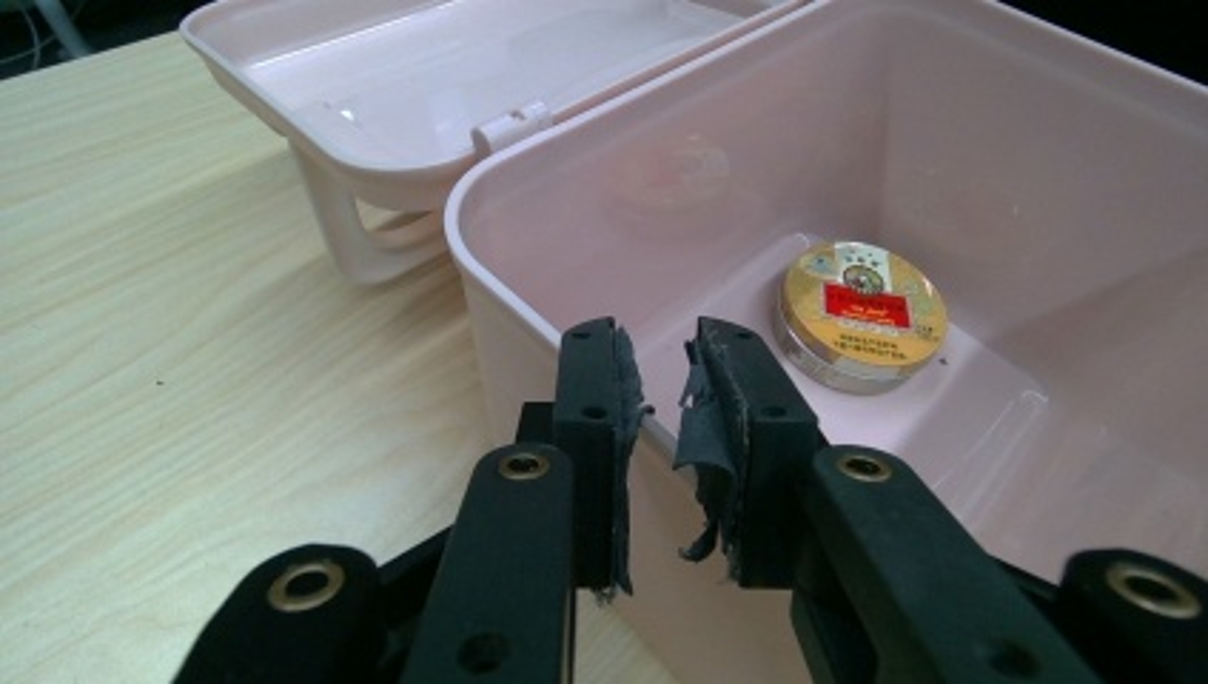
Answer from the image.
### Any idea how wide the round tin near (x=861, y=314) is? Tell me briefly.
2.7 inches or so.

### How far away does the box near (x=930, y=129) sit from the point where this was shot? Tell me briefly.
Close to 10.1 inches.

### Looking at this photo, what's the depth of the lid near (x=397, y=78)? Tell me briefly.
Close to 9.5 inches.

